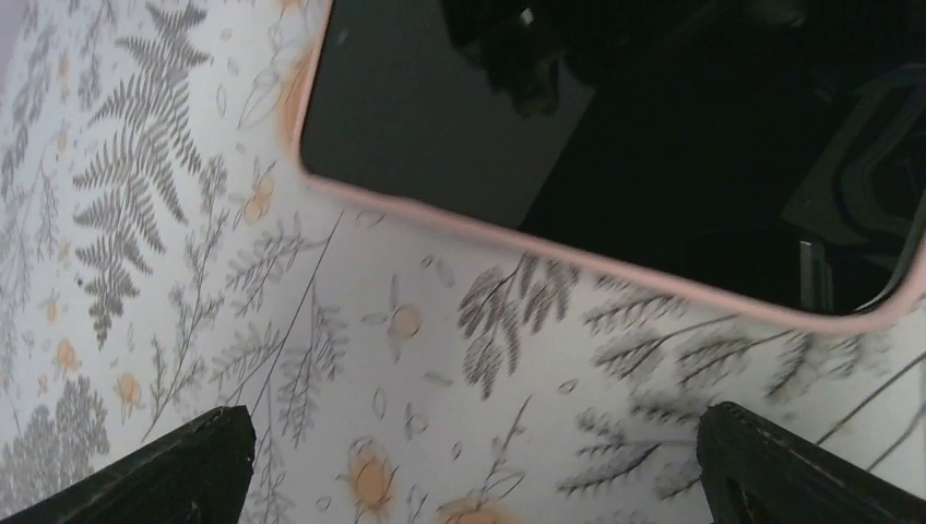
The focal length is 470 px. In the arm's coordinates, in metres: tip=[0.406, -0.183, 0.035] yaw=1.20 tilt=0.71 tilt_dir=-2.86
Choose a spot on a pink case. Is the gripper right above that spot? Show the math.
Pink case: pixel (859, 322)
Going straight down, the gripper lands at: (522, 408)
Gap right in the picture: about 0.068 m
Gap up in the picture: about 0.021 m
Picture right, in the arm's axes = (cos(yaw), sin(yaw)) = (cos(1.20), sin(1.20)) = (0.362, 0.932)
Picture up, in the arm's axes = (-sin(yaw), cos(yaw)) = (-0.932, 0.362)
Move = gap right * picture right + gap up * picture up = 0.068 * (0.362, 0.932) + 0.021 * (-0.932, 0.362) = (0.005, 0.071) m
Goal = tip + move = (0.406, -0.183) + (0.005, 0.071) = (0.411, -0.112) m
Length of the move = sqrt(0.005^2 + 0.071^2) = 0.071 m
Lined up (within 0.02 m)? 0.071 >= 0.02, so no
